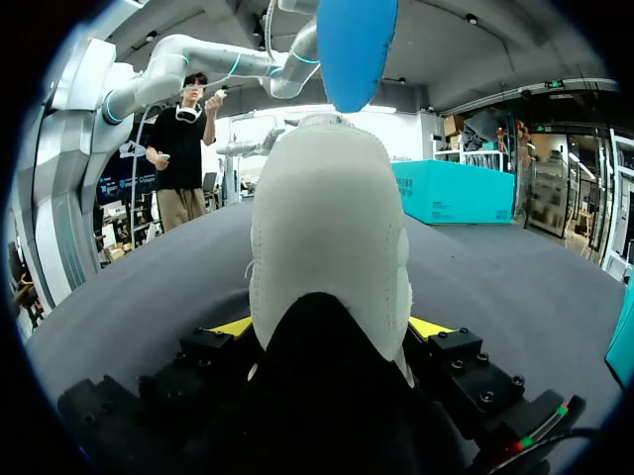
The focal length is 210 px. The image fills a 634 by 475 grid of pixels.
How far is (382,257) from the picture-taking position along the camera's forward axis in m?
0.07

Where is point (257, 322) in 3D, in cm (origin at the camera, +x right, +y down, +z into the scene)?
(-3.2, 3.3, 8.0)

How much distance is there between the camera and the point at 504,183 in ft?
1.27

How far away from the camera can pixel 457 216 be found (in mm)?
412

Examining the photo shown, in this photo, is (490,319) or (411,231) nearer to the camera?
(490,319)

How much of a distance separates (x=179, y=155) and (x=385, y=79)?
4893 millimetres

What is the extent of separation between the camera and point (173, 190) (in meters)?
0.99

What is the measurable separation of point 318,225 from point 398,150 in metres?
5.11

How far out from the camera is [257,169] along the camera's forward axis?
429.5 centimetres

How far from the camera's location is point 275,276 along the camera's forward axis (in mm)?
75

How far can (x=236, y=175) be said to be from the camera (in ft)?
6.62

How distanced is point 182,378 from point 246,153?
210.5 cm

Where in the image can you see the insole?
[357,45]

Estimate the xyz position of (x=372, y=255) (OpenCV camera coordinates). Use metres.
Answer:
(0.014, 0.004, 0.073)

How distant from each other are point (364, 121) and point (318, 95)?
1.23 m

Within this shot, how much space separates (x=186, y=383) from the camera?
44mm

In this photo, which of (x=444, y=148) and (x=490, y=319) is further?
(x=444, y=148)

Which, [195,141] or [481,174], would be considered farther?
[195,141]
